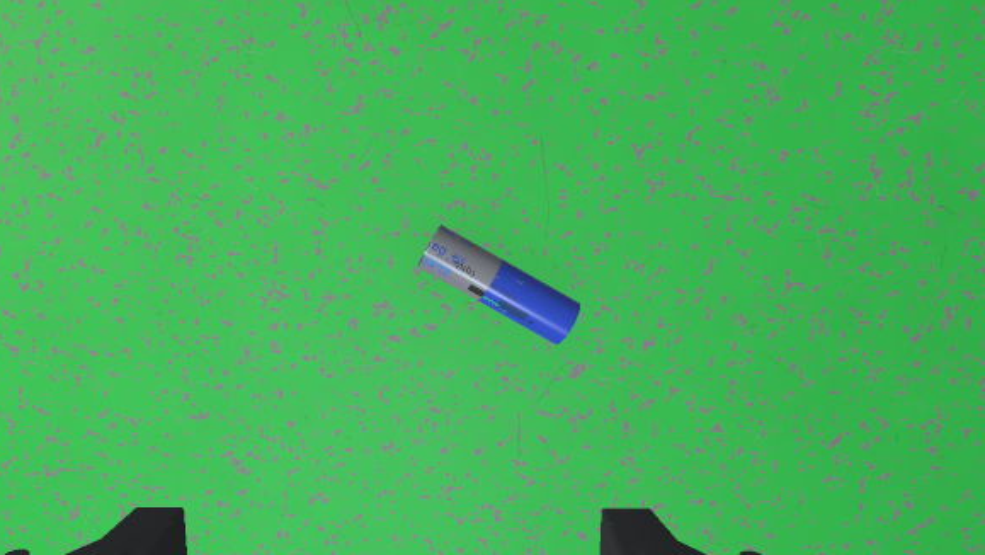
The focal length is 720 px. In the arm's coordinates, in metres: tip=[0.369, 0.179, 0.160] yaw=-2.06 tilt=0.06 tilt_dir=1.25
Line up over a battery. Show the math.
Battery: pixel (499, 285)
Spot straight below the gripper: (445, 298)
Offset right in the picture ≈ 0.023 m
Offset up in the picture ≈ 0.011 m
Picture right, in the arm's axes = (cos(yaw), sin(yaw)) = (cos(-2.06), sin(-2.06)) = (-0.470, -0.883)
Picture up, in the arm's axes = (-sin(yaw), cos(yaw)) = (0.883, -0.470)
Move = offset right × picture right + offset up × picture up = 0.023 × (-0.470, -0.883) + 0.011 × (0.883, -0.470) = (-0.001, -0.025) m
Goal = tip + move = (0.369, 0.179) + (-0.001, -0.025) = (0.368, 0.154) m
Distance to move = √((-0.001)² + (-0.025)²) = 0.025 m
Lined up to begin with (within 0.02 m)? 0.025 ≥ 0.02, so no
